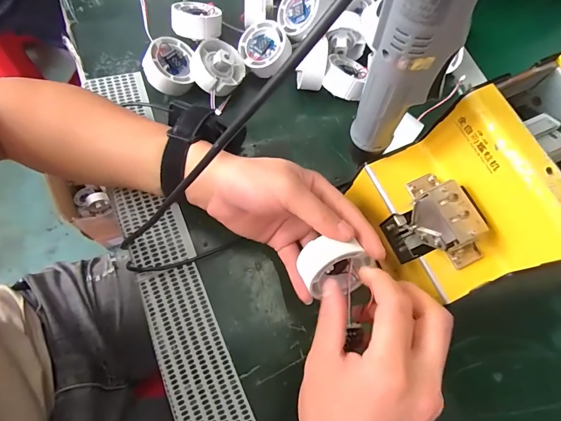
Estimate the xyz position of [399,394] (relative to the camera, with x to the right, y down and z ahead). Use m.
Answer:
(0.065, 0.101, 0.200)

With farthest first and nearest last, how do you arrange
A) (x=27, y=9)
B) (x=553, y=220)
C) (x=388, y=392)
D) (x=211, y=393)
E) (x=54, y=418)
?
(x=27, y=9) → (x=54, y=418) → (x=211, y=393) → (x=553, y=220) → (x=388, y=392)

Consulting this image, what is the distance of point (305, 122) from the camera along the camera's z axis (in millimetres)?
392

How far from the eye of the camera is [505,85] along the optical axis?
0.837 ft

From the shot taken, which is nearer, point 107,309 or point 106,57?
point 106,57

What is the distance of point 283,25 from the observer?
1.301 feet

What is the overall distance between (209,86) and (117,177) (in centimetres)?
13.9

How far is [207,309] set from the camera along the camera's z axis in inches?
12.62

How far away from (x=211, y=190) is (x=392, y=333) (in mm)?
162

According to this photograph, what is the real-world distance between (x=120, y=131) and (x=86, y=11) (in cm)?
22.8

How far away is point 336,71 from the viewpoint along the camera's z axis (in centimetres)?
37.9

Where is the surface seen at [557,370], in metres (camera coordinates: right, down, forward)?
(0.250, 0.144, 0.334)

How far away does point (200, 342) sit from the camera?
1.029 ft

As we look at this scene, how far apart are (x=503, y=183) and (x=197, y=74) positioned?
29.7cm

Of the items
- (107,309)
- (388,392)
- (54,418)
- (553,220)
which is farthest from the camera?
(107,309)

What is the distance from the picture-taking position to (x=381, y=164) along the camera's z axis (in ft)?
0.98

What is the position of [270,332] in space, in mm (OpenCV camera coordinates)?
(-9, 107, 318)

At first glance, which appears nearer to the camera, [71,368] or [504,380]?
[504,380]

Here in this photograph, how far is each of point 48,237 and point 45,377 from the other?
32.54 inches

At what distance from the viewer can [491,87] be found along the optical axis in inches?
9.64

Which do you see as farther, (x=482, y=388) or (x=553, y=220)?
(x=482, y=388)

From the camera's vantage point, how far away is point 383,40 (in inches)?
7.42

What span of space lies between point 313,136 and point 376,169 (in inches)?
4.29
